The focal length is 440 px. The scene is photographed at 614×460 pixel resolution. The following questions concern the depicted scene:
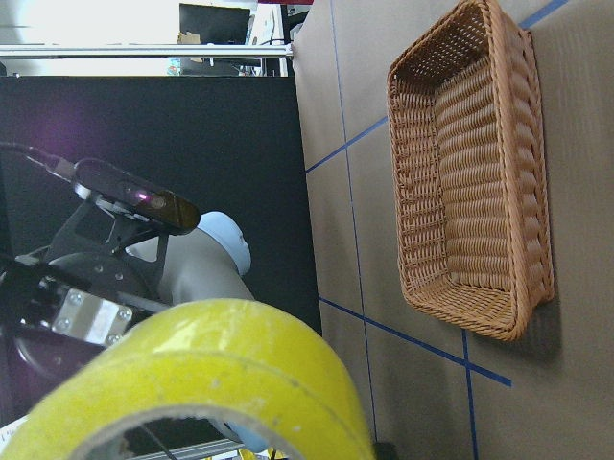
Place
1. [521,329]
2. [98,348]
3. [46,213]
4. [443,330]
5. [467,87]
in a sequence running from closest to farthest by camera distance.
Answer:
[98,348] → [521,329] → [467,87] → [443,330] → [46,213]

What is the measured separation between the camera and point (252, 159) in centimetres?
141.1

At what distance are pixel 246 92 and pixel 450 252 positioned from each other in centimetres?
100.5

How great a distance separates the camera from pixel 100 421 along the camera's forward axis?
9.2 cm

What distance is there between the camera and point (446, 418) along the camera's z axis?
70.1 centimetres

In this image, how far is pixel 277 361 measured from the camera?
10.0cm

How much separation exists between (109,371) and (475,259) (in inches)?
21.12

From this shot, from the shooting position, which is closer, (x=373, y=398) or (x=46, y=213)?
(x=373, y=398)

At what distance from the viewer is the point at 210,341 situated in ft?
0.327

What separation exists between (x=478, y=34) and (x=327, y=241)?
0.835 m

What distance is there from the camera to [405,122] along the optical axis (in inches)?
24.87

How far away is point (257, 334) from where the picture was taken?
10.7 centimetres

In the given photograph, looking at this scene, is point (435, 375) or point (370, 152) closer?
point (435, 375)

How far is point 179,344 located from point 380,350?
901 mm

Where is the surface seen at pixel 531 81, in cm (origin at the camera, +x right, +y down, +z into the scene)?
(22.5, -14.8, 44.6)

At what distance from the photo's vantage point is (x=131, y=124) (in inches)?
52.29

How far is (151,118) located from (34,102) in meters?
0.318

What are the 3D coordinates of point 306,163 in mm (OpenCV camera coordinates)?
(-5, -208, 1416)

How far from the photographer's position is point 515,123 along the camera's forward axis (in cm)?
42.5

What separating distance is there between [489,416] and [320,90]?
0.886 meters

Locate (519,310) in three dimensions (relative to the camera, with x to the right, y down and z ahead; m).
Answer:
(0.198, 0.077, 0.416)

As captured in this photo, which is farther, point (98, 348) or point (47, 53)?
point (47, 53)

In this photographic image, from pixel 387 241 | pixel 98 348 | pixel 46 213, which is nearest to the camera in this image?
pixel 98 348
